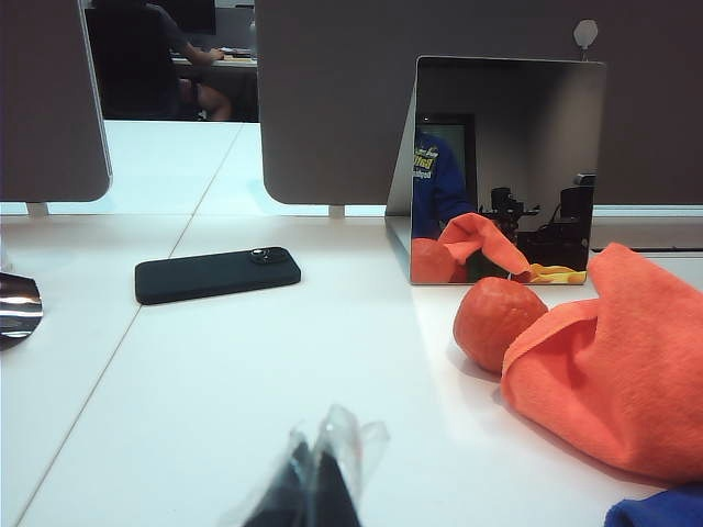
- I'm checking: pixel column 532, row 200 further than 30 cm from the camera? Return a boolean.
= True
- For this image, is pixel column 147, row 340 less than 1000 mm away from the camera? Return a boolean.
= True
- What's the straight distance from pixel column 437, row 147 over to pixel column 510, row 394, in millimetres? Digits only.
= 266
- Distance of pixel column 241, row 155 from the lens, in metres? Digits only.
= 1.026
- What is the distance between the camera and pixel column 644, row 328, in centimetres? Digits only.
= 32.1
